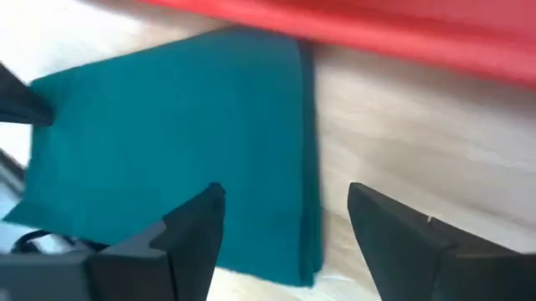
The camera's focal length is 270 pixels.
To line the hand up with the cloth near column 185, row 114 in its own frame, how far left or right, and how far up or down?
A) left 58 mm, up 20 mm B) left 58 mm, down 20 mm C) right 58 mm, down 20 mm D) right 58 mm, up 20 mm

A) left 58 mm, up 20 mm

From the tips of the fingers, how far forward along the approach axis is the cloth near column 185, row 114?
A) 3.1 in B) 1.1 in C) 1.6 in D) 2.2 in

D) 2.2 in

